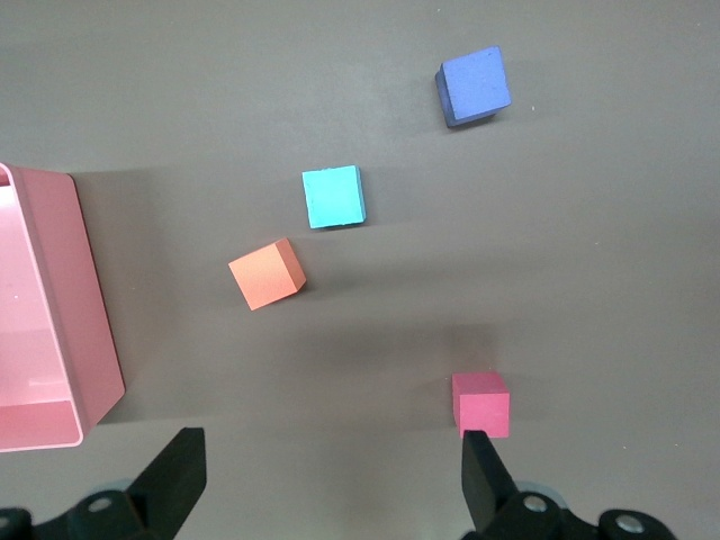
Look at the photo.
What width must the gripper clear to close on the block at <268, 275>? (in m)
Around 0.073 metres, I'd say.

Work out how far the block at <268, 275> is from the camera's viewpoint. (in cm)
It's about 48.5 centimetres away.

